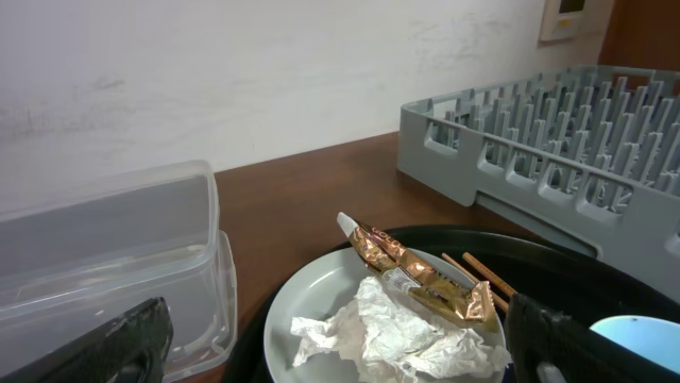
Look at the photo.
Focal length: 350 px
how far till the fingertips are even with the round tray at pixel (560,277)
The round tray at pixel (560,277): 7.5 inches.
What is the lateral distance, with direction, from the gripper tips to the round tray at pixel (560,277)?
Maybe 8.4 inches to the right.
Report the horizontal and vertical correction that brings the gripper in line with the light-blue cup at pixel (648,335).
Shift it 6.7 inches to the right and 3.2 inches down.
How far must the end effector move forward until its tips are level with the light-blue cup at pixel (648,335)?
It's 2.5 inches.
